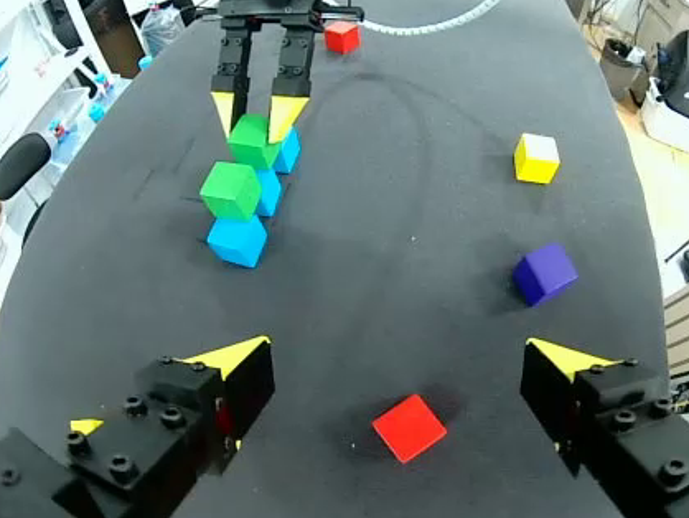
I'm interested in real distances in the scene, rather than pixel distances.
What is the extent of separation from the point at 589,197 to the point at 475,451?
234 mm

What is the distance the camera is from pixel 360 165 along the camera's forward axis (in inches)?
11.44

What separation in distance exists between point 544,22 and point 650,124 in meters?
1.414

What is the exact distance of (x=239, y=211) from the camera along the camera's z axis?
22.8cm

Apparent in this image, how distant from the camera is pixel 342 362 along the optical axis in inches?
8.71

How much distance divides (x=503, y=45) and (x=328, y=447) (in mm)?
486

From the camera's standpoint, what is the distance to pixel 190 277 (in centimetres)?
26.2

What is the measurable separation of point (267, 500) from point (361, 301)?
156 millimetres

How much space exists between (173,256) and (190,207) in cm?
4.9

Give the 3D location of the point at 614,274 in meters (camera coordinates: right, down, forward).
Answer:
(0.213, 0.019, 0.217)

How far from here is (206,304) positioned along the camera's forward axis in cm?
25.0

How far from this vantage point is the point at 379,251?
9.95 inches

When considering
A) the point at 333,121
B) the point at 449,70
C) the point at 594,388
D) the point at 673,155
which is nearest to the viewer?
the point at 594,388

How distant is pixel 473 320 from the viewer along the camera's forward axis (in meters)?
0.221

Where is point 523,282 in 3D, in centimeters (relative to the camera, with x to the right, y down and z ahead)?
(12.1, 1.9, 21.6)

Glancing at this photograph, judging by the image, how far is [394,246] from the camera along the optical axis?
253mm

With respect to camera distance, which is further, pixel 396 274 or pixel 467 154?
pixel 467 154

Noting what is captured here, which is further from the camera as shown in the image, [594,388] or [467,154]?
[467,154]

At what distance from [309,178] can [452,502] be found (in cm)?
26.8

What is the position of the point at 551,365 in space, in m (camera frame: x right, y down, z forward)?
(0.054, 0.031, 0.079)

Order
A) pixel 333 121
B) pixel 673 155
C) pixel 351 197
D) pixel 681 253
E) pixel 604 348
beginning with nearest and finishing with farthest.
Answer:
1. pixel 604 348
2. pixel 351 197
3. pixel 333 121
4. pixel 681 253
5. pixel 673 155

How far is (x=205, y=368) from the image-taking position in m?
0.078

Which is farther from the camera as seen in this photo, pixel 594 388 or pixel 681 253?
pixel 681 253
